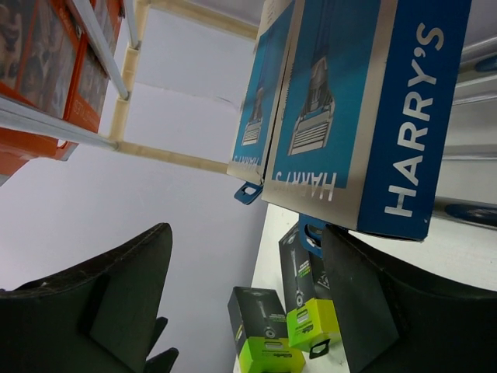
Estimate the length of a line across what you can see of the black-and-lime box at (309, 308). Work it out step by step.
True size ≈ 19.7 cm
Endpoints: (295, 225), (317, 355)
Apparent size = √((317 − 295)² + (355 − 225)²) = 132 px
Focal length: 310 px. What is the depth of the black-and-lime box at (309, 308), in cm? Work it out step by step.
Depth = focal length × true size ÷ apparent size = 310 × 19.7 ÷ 132 = 46.3 cm
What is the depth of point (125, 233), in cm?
75.8
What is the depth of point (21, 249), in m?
0.70
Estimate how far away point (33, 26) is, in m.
0.12
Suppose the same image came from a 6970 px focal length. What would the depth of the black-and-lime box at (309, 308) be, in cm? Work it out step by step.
Depth = focal length × true size ÷ apparent size = 6970 × 19.7 ÷ 132 = 1040.2 cm
